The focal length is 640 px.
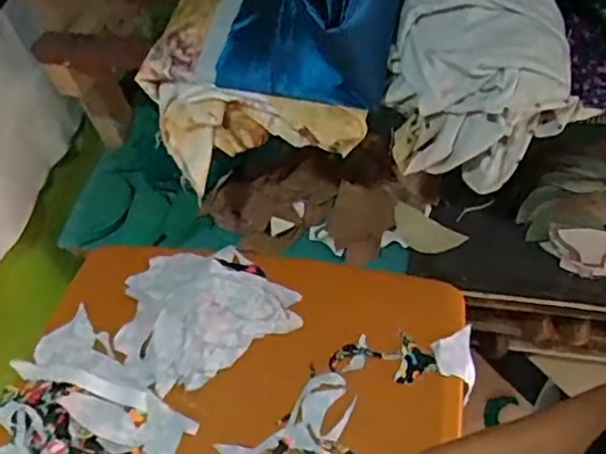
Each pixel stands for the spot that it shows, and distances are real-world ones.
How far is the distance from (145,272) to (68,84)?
27.9 cm

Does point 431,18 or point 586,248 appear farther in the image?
point 586,248

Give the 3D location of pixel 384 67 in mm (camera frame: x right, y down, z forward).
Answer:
(88, -169, 676)

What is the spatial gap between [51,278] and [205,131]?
49.4cm

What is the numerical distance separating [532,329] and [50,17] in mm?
871

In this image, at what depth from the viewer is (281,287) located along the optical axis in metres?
0.749

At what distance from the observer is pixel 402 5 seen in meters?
0.658

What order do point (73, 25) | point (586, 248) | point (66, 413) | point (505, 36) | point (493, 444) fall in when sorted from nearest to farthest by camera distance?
1. point (493, 444)
2. point (505, 36)
3. point (66, 413)
4. point (586, 248)
5. point (73, 25)

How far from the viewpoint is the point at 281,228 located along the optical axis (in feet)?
2.992

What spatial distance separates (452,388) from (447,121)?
0.282m

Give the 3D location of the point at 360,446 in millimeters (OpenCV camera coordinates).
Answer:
(58, 218, 623)

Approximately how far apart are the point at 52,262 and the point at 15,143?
0.688ft

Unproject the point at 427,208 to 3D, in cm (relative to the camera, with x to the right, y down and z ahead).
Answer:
(18.0, -2.6, 89.7)

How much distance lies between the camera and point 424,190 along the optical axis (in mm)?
895

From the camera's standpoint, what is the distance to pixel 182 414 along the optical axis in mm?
677

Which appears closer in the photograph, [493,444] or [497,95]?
[493,444]

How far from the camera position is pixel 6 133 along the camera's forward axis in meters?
0.957

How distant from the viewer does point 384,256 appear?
88.2 centimetres

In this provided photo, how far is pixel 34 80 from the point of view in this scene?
0.975 metres

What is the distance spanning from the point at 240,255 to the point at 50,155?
1.401ft

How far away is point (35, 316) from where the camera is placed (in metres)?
1.044

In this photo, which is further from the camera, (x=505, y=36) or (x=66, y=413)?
(x=66, y=413)

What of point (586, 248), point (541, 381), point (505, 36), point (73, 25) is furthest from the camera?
point (541, 381)
